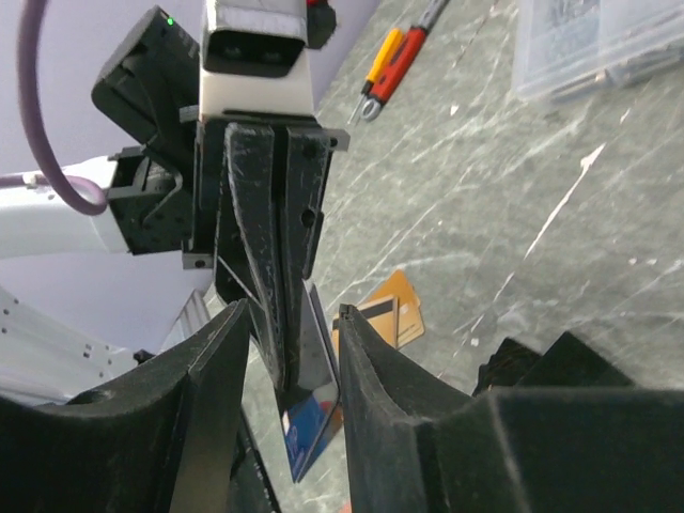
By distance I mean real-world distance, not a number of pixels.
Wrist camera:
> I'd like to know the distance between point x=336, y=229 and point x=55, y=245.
330 mm
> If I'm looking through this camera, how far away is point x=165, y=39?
258 mm
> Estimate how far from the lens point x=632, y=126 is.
347 mm
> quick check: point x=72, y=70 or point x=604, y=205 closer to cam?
point x=604, y=205
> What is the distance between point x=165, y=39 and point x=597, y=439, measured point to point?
290 mm
